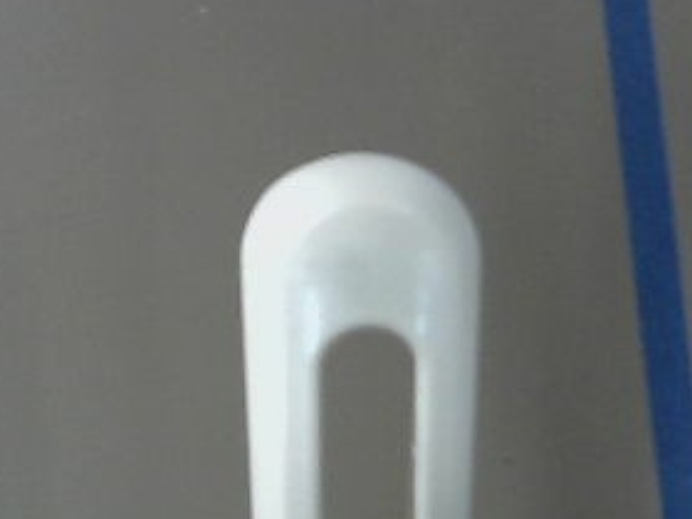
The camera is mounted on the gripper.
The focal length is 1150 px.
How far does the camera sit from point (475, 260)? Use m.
0.136 m
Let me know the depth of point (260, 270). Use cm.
12.8 cm
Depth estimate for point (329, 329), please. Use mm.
126 mm
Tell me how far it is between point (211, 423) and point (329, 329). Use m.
0.122 m
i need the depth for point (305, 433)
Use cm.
13.0 cm
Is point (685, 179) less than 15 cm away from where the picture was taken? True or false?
False
